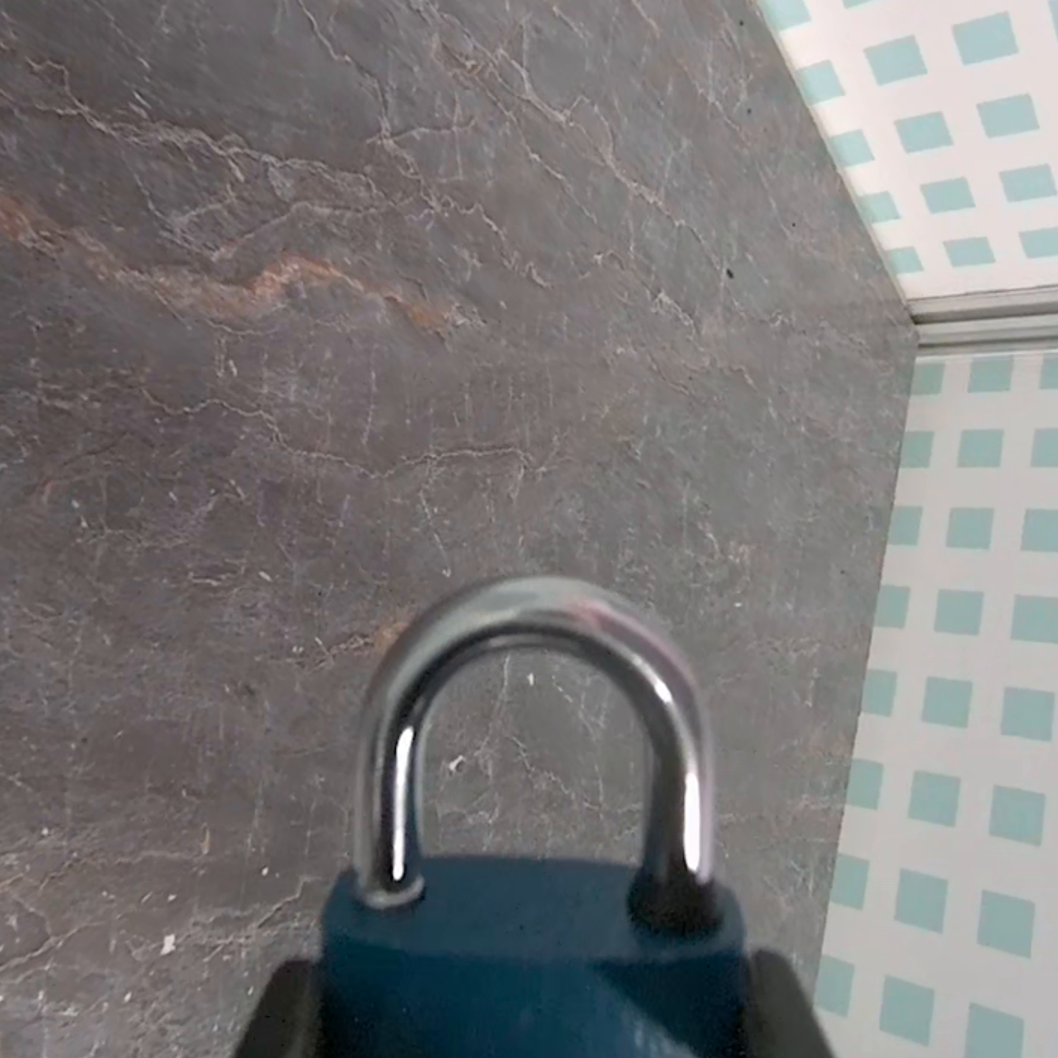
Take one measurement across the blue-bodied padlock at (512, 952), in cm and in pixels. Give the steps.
Real size ≈ 3.5 cm
Edge pixels: (324, 952), (742, 952)
Apparent size = 742 − 324 = 418 px
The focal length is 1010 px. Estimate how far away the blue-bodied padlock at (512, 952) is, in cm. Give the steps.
Distance from the camera = focal length × real size / apparent size = 1010 × 3.5 / 418 = 8.5 cm
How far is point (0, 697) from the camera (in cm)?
23.1
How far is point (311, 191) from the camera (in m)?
0.302
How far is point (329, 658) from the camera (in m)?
0.309
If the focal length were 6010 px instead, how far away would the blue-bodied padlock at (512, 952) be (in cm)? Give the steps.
Distance from the camera = focal length × real size / apparent size = 6010 × 3.5 / 418 = 50.3 cm
